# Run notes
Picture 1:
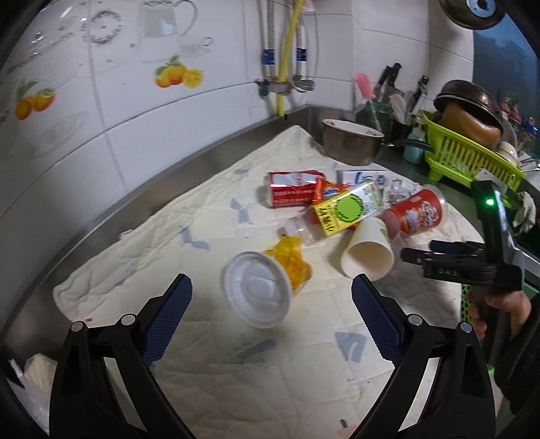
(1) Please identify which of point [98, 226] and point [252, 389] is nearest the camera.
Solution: Point [252, 389] is closer.
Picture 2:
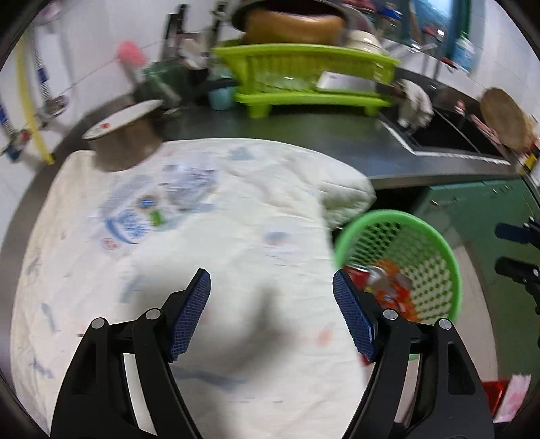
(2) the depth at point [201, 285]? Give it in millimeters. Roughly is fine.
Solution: It's roughly 97 mm from the lens.
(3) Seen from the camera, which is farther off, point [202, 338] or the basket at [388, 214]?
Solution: The basket at [388, 214], I'd say.
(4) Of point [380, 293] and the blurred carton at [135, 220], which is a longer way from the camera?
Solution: Looks like point [380, 293].
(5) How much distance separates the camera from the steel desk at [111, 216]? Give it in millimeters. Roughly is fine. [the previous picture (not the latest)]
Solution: It's 235 mm away.
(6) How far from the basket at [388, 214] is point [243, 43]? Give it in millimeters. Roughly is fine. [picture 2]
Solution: Close to 527 mm.
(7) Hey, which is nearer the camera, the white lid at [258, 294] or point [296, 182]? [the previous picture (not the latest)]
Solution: Going with the white lid at [258, 294].
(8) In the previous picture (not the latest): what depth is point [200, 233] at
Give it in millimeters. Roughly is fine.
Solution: That's 353 mm.
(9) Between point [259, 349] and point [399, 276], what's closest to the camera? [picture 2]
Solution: I'd say point [259, 349].
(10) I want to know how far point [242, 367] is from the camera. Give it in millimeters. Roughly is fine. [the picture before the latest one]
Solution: Close to 191 mm.
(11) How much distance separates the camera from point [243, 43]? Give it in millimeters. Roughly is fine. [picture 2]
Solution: Point [243, 43] sits about 386 mm away.
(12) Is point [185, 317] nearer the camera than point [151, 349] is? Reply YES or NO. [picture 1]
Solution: NO.
